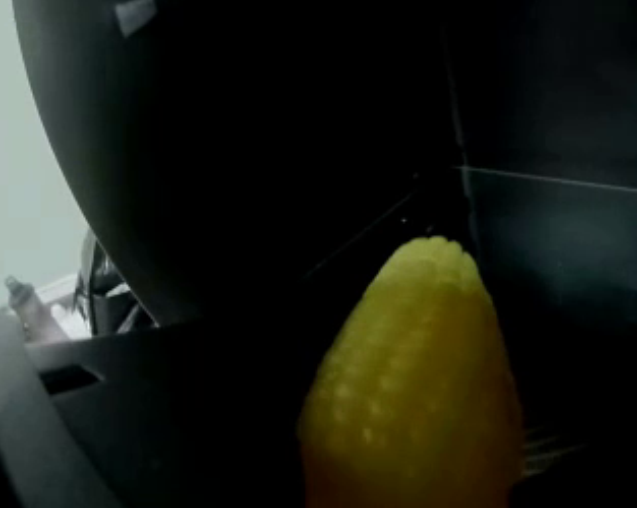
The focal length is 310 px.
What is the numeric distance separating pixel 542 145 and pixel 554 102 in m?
0.044

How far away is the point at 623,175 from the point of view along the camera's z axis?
6.49 inches

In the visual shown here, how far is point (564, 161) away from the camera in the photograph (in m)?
0.202

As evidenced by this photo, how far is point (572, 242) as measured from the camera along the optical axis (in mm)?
241

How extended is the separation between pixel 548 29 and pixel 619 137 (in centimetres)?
10.8

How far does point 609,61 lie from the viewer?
0.403ft

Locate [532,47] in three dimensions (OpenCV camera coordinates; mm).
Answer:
(164, -158, 165)

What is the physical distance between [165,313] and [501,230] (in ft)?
1.038

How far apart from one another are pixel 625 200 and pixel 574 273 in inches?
4.17

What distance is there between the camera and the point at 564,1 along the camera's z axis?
0.392 ft

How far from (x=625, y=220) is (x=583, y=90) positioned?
0.415 ft

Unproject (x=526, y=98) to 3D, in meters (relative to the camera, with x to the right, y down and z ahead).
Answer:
(0.173, -0.126, 0.197)

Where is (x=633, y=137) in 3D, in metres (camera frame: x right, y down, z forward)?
(0.234, -0.072, 0.141)

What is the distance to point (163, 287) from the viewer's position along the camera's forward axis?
20.0 centimetres

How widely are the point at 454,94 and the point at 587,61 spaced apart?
137 mm

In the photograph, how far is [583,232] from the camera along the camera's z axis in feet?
0.742

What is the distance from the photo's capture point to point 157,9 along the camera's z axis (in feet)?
0.441

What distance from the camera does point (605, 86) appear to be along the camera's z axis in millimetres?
137
